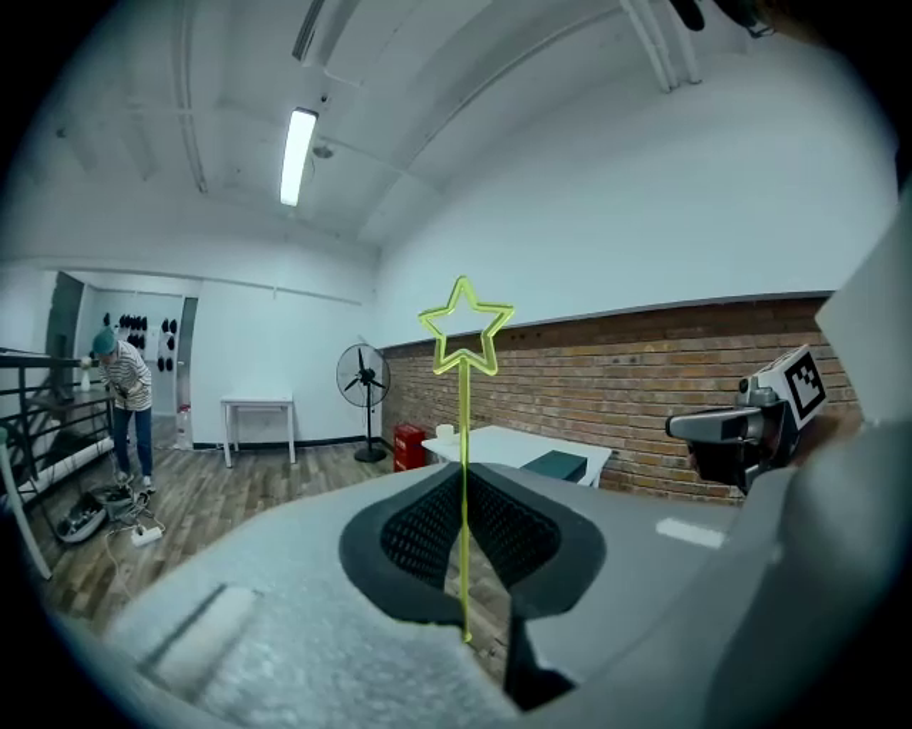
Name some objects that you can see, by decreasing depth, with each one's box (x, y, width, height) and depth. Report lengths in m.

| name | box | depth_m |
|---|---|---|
| black pedestal fan | [336, 345, 54, 118] | 2.469 |
| red toolbox | [393, 424, 33, 47] | 1.927 |
| small white table | [423, 426, 188, 62] | 1.094 |
| white cup | [436, 424, 19, 17] | 1.089 |

